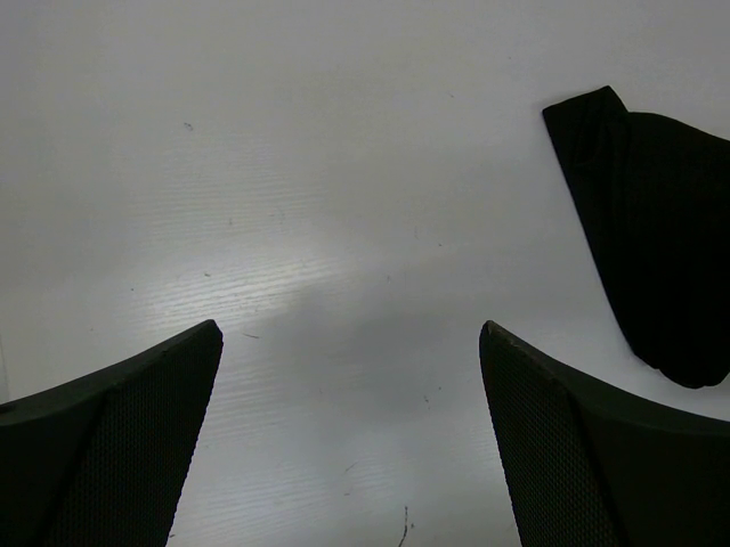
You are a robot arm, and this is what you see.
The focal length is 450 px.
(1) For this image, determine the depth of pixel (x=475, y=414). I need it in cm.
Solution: Approx. 36.4 cm
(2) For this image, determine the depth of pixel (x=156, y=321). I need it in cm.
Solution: Approx. 33.6 cm
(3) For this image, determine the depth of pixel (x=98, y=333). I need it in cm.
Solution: Approx. 33.0 cm
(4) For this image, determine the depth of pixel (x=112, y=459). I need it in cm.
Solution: Approx. 8.6 cm
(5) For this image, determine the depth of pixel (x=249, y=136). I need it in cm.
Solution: Approx. 35.3 cm
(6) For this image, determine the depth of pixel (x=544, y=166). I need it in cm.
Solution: Approx. 38.5 cm
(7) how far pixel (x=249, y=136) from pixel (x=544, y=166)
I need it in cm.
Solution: Approx. 24.9 cm
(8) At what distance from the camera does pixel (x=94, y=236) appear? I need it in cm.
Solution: Approx. 33.3 cm
